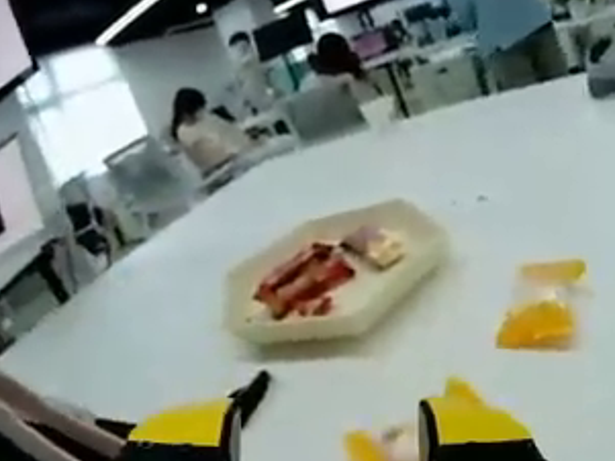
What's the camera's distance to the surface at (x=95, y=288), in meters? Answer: 0.739 meters
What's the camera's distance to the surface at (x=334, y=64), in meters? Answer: 2.107 meters
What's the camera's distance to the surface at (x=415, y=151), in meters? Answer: 0.710 meters
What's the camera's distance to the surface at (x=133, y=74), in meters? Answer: 4.887 meters
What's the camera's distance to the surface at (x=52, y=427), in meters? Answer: 0.144 meters
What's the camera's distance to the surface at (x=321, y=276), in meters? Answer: 0.386 meters
